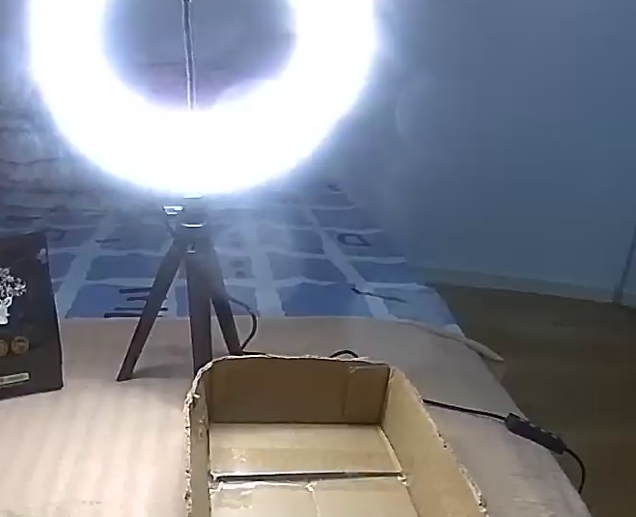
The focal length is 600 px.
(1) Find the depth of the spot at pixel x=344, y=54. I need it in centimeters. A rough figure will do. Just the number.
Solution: 46
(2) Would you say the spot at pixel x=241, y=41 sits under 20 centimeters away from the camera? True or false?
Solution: False
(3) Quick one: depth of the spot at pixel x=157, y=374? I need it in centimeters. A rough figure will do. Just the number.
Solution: 58
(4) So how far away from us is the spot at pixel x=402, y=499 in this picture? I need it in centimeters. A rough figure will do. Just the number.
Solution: 42
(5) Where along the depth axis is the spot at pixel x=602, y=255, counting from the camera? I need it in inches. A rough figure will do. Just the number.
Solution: 81
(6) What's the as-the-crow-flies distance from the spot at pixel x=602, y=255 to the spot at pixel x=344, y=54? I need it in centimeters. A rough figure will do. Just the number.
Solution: 191
